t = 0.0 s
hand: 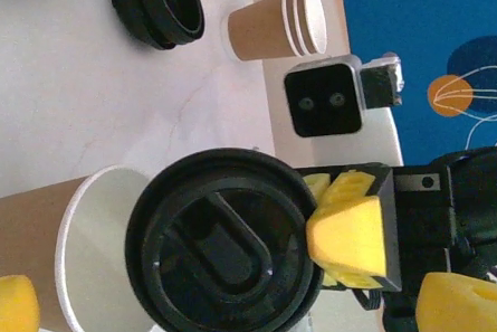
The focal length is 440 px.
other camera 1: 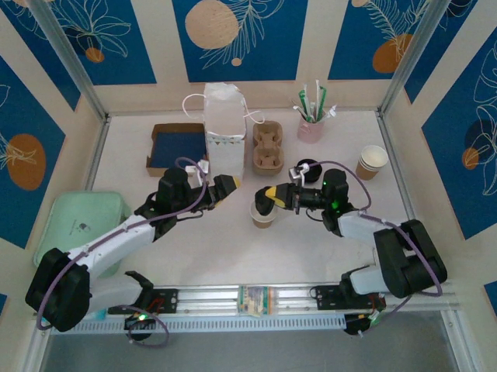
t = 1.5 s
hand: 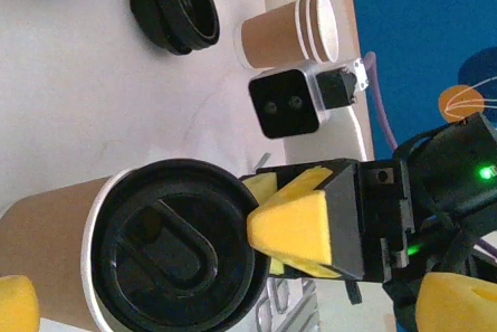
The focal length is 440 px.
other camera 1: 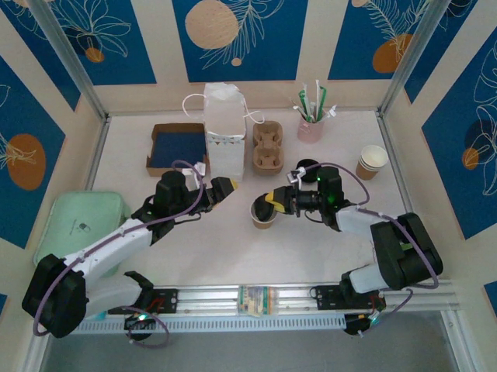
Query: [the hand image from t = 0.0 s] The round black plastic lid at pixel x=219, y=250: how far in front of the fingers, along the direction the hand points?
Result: Looking down the gripper's axis, the fingertips are behind the round black plastic lid at pixel x=219, y=250 by 7.1 cm.
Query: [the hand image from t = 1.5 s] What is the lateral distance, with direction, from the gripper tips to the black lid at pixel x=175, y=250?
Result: The lateral move that lines the hand up with the black lid at pixel x=175, y=250 is 2.2 cm left.
